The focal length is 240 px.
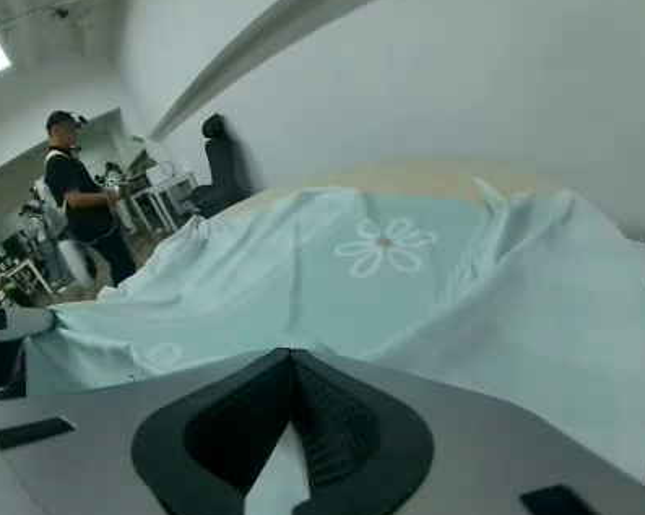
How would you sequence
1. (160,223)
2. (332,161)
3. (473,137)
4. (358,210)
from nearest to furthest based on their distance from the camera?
(358,210) < (473,137) < (332,161) < (160,223)

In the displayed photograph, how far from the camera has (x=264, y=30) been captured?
0.974m

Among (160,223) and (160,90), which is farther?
(160,223)

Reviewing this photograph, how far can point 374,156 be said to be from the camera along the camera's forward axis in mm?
1128

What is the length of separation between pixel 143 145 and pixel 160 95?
188.8cm

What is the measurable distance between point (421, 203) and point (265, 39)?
1.335 meters

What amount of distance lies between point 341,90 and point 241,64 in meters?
0.801

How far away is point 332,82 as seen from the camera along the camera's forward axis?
39.28 inches

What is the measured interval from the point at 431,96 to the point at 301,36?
0.711 m

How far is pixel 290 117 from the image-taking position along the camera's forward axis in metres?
1.293

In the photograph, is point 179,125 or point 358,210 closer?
point 358,210

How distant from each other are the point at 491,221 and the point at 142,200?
458.2 centimetres

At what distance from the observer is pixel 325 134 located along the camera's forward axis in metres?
1.222

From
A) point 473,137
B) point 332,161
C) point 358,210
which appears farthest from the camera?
point 332,161

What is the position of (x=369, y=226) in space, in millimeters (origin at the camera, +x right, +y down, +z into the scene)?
(88, -56, 451)

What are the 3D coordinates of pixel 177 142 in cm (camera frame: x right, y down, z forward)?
(-182.7, -143.7, 257.2)

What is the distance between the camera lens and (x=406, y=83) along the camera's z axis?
817 millimetres

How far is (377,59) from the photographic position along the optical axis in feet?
2.667

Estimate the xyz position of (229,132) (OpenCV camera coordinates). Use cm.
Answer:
(-75.5, -102.1, 175.8)

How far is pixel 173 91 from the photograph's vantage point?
1.655m

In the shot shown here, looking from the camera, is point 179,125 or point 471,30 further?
point 179,125

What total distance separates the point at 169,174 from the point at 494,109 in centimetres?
345.5

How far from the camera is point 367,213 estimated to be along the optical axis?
1.592 feet
